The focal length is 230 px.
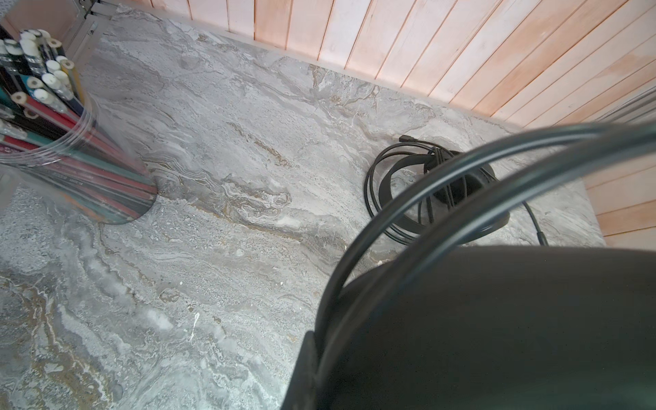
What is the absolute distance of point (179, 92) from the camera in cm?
37.4

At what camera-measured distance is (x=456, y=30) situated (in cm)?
45.2

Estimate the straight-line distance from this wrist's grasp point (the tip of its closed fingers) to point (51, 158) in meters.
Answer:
0.243

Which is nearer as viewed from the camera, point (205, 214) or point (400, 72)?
point (205, 214)

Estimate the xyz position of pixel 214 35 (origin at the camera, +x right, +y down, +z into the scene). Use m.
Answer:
(-0.199, -0.309, 0.431)

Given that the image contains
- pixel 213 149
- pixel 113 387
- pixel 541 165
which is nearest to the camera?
pixel 541 165

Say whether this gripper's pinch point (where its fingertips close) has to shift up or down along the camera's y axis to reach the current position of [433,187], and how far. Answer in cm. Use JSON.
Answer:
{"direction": "up", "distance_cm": 5.8}

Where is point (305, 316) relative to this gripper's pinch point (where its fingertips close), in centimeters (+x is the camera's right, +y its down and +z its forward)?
(-2.1, 8.4, 22.4)

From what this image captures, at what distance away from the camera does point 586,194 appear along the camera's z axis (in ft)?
1.971

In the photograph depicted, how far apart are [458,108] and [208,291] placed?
27.09 inches

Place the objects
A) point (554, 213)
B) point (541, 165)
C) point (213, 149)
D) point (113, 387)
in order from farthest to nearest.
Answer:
point (554, 213) → point (213, 149) → point (113, 387) → point (541, 165)

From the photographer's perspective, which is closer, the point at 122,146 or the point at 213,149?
the point at 122,146

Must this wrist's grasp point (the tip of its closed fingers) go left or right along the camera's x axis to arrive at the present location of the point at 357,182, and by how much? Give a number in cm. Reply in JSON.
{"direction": "right", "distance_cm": 6.6}

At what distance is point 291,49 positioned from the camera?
0.495 meters

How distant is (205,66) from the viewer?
1.323ft

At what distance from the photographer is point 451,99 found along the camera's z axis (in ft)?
1.920

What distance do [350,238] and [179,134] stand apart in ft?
0.999

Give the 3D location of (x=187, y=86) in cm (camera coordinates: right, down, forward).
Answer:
(-22.2, -19.3, 38.1)

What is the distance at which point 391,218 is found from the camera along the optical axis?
0.079 meters

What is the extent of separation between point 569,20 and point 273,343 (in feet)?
2.404

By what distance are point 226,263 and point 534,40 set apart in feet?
2.276

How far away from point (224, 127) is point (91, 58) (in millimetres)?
216

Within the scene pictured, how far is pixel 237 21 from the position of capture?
0.452m

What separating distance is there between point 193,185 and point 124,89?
0.181m

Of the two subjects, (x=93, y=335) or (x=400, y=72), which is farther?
(x=400, y=72)

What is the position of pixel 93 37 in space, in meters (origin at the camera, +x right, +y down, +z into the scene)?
(-0.366, -0.261, 0.369)

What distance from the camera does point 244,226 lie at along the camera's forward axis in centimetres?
33.4
